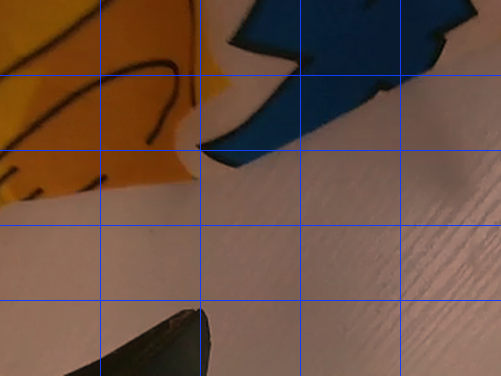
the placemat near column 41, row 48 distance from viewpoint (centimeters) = 16
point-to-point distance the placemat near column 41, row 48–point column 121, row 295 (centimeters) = 7
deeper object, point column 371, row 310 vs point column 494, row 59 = point column 371, row 310
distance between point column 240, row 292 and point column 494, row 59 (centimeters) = 10
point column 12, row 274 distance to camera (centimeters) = 20
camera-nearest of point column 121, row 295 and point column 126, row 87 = point column 126, row 87
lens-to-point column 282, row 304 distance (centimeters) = 19
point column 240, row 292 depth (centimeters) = 19
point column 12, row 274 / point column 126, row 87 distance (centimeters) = 7
